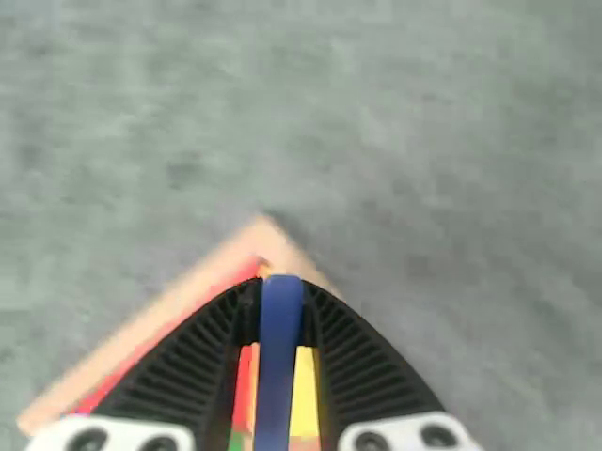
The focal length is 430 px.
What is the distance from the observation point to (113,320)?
16.0 centimetres

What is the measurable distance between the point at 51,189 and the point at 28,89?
3.4cm

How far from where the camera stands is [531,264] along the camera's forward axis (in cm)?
16.1

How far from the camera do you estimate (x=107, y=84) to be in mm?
140

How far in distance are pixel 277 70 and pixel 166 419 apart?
0.11m

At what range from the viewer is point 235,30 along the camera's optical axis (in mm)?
136

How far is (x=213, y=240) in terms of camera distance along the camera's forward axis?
15.4 cm

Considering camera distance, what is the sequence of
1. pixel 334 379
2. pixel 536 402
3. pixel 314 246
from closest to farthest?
1. pixel 334 379
2. pixel 314 246
3. pixel 536 402

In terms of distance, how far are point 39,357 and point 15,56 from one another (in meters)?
0.11

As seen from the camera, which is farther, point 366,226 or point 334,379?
point 366,226

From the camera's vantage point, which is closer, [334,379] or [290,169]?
[334,379]

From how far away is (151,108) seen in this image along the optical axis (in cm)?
14.2

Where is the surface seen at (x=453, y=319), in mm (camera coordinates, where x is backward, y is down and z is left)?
(-166, 39, -61)

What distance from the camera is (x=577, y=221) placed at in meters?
0.16

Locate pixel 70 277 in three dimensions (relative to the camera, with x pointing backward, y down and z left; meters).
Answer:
(-0.157, 0.021, 0.083)

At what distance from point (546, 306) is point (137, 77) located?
17.1 cm

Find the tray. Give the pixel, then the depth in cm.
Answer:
(180,301), 15.4 cm

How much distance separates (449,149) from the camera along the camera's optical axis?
0.15 metres
